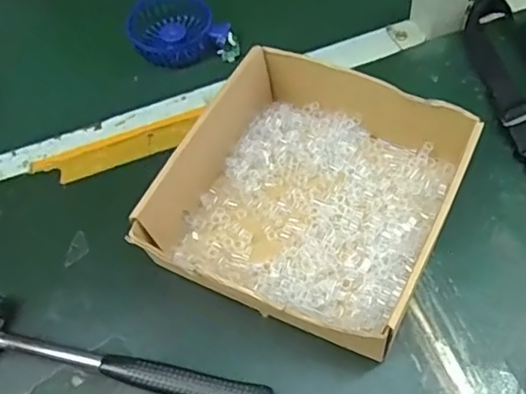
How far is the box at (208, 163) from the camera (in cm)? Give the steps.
Endpoints: (178, 144), (433, 250)
Real size ≈ 22.3 cm
Size in the image = √((433 - 178)² + (250 - 144)²) = 276 px
Focal length ≈ 560 px
Distance from the camera = focal length · real size / size in the image = 560 · 22.3 / 276 = 45.2 cm
